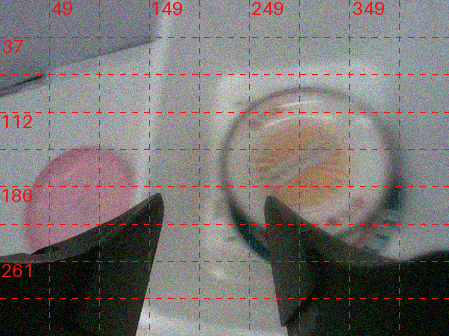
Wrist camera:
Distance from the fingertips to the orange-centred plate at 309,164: 21 cm.
